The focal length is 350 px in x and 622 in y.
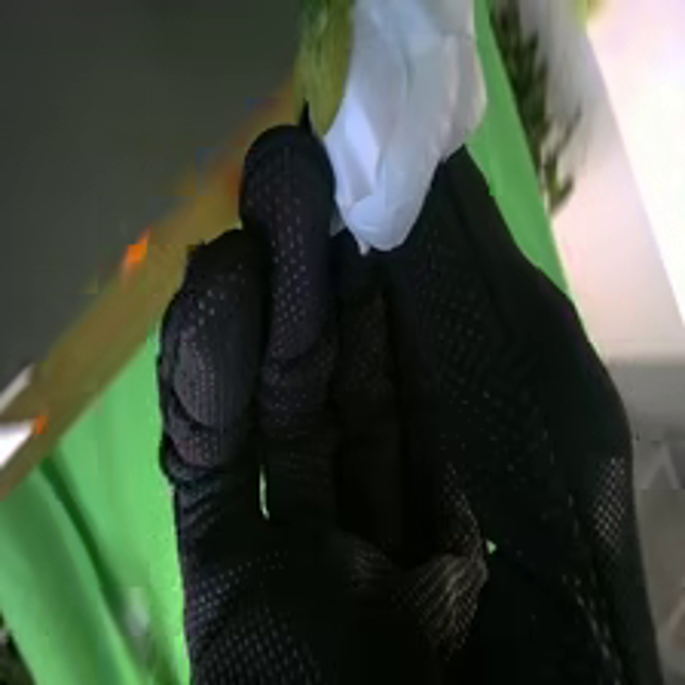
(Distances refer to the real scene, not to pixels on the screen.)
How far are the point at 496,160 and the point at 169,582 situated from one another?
1440mm

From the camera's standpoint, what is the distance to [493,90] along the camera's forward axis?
4.242 feet

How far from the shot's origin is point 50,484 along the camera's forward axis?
112.3 cm

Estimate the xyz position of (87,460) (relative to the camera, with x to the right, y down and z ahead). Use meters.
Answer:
(-0.864, 0.226, 1.143)

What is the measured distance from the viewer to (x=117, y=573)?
1.134 meters

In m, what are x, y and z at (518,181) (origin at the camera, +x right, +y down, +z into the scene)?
(0.654, -0.338, 1.304)

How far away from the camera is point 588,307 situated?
304.9cm

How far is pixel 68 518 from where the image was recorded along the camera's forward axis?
1.125m

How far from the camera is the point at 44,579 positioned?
109.6 centimetres

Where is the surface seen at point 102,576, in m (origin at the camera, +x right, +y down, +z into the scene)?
(-0.801, 0.438, 1.126)

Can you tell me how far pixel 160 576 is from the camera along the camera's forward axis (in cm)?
115.4

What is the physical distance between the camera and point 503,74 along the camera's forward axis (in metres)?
1.294

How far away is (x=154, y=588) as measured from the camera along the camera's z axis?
1149mm
